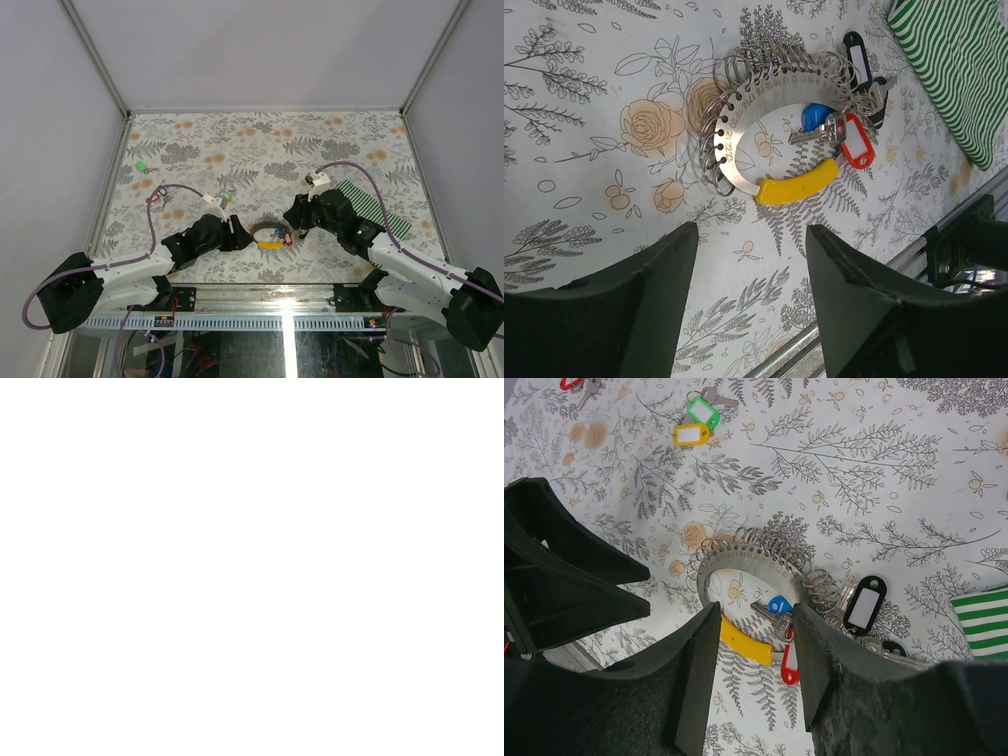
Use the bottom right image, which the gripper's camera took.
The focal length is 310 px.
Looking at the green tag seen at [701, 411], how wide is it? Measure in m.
Side to side, the width of the green tag seen at [701, 411] is about 0.023 metres.
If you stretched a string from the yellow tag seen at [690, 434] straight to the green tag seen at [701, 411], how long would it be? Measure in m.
From the yellow tag seen at [690, 434] to the green tag seen at [701, 411] it is 0.028 metres.
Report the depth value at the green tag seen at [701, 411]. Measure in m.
In camera coordinates, the green tag seen at [701, 411] has a depth of 0.331 metres.
